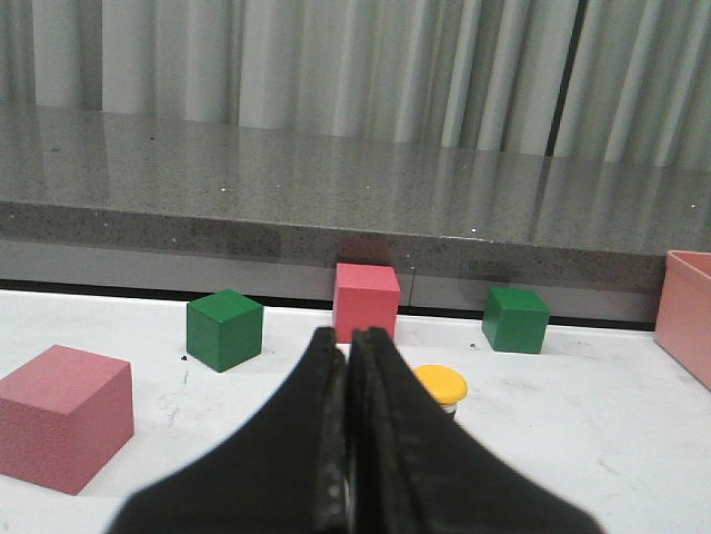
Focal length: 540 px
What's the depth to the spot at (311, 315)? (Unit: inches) About 22.8 inches.
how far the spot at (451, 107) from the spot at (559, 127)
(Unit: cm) About 24.6 centimetres.
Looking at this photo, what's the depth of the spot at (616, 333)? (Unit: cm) About 61.3 centimetres.
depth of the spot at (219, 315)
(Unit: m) About 0.461 metres.
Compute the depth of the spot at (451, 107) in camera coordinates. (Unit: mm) About 1161 millimetres.
